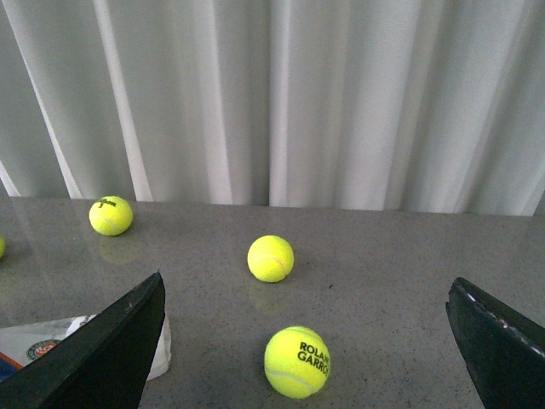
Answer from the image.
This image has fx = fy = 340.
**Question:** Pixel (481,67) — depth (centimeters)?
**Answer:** 54.8

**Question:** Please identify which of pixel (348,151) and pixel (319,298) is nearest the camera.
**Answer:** pixel (319,298)

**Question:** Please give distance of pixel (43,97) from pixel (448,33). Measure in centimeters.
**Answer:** 69.6

